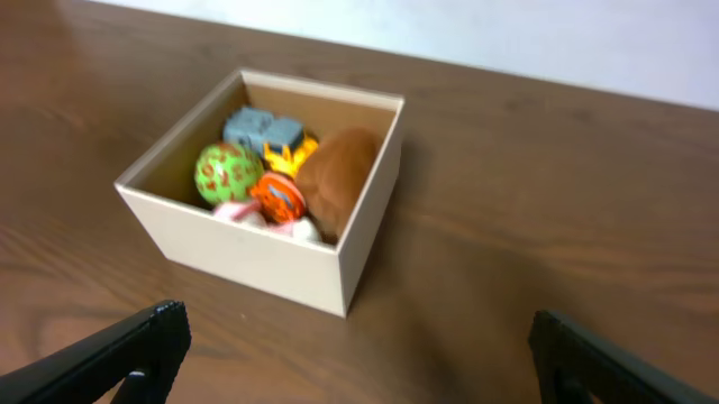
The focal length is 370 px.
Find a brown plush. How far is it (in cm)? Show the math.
Location: (333, 173)
Edge pixels: (314, 216), (353, 128)
Apparent span = sqrt((353 - 314)^2 + (216 - 128)^2) = 96 px
Real span ≈ 9.0 cm
Distance = focal length * real span / apparent span = 370 * 9.0 / 96 = 34.7 cm
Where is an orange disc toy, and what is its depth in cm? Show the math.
Location: (275, 191)
Edge pixels: (260, 178), (299, 217)
Apparent span = sqrt((299 - 260)^2 + (217 - 178)^2) = 55 px
Real span ≈ 5.1 cm
Distance = focal length * real span / apparent span = 370 * 5.1 / 55 = 34.3 cm
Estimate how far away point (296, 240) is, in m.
0.244
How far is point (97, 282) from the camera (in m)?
0.341
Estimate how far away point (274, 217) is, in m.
0.339
